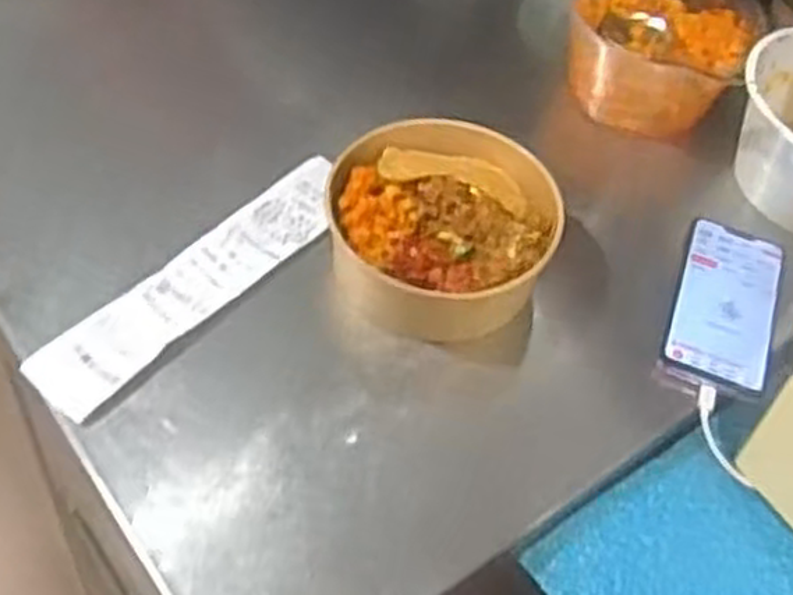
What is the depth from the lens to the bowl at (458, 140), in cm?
70.1
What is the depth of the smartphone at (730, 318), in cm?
72.5
